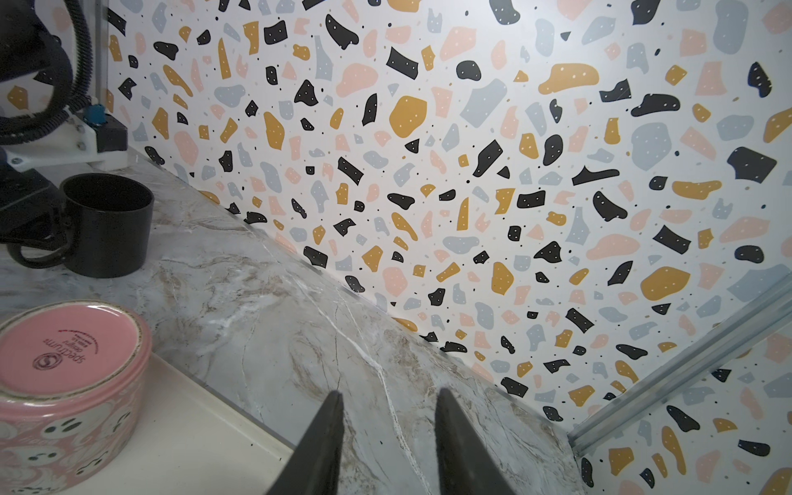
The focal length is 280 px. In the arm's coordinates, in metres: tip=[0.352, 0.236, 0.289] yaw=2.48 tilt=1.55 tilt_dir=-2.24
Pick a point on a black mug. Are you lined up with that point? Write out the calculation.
Black mug: pixel (107, 223)
Where the gripper would land if lowered vertically: below the image
Error right in the image ≈ -0.266 m
Error up in the image ≈ 0.235 m
Image right, in the arm's axes = (cos(yaw), sin(yaw)) = (cos(2.48), sin(2.48)) = (-0.789, 0.614)
Image up, in the arm's axes = (-sin(yaw), cos(yaw)) = (-0.614, -0.789)
Move = error right * image right + error up * image up = -0.266 * (-0.789, 0.614) + 0.235 * (-0.614, -0.789) = (0.066, -0.349) m
Target = tip + move = (0.352, 0.236) + (0.066, -0.349) = (0.418, -0.113) m
Distance to move = sqrt(0.066^2 + (-0.349)^2) = 0.355 m
Lined up (within 0.02 m)? 0.355 >= 0.02, so no
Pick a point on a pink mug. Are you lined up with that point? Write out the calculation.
Pink mug: pixel (64, 356)
Where the gripper would land if lowered vertically: below the image
Error right in the image ≈ -0.168 m
Error up in the image ≈ 0.076 m
Image right, in the arm's axes = (cos(yaw), sin(yaw)) = (cos(2.48), sin(2.48)) = (-0.789, 0.614)
Image up, in the arm's axes = (-sin(yaw), cos(yaw)) = (-0.614, -0.789)
Move = error right * image right + error up * image up = -0.168 * (-0.789, 0.614) + 0.076 * (-0.614, -0.789) = (0.086, -0.163) m
Target = tip + move = (0.352, 0.236) + (0.086, -0.163) = (0.438, 0.073) m
Distance to move = sqrt(0.086^2 + (-0.163)^2) = 0.184 m
Lined up (within 0.02 m)? 0.184 >= 0.02, so no
